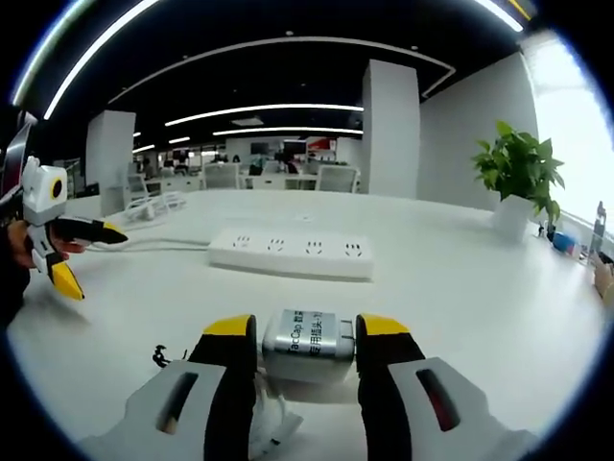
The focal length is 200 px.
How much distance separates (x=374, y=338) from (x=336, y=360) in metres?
0.023

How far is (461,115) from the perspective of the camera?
1842 mm

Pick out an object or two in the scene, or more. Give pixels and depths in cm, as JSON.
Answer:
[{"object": "strip", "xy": [293, 253], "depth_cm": 23.2}, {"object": "silver-white charger", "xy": [309, 341], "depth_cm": 9.4}]

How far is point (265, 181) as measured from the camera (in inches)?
94.18

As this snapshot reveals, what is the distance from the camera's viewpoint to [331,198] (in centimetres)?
80.5

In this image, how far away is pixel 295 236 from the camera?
26.1 cm

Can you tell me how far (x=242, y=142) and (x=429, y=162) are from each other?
4.245 meters

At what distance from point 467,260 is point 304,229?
1.101 feet

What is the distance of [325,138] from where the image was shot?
190.70 inches

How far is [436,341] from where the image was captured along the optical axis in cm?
12.6

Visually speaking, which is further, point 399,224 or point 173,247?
point 399,224

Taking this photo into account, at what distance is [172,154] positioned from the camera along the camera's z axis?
4.238 meters

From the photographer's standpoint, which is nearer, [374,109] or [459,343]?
[459,343]

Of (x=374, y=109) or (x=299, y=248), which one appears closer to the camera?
(x=299, y=248)

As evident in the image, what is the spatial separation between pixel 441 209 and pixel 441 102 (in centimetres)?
296.4

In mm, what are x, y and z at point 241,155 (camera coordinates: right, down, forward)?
(-1625, -1884, 4692)

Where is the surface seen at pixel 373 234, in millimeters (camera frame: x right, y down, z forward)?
(138, 10, 400)

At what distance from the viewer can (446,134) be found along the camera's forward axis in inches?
89.28
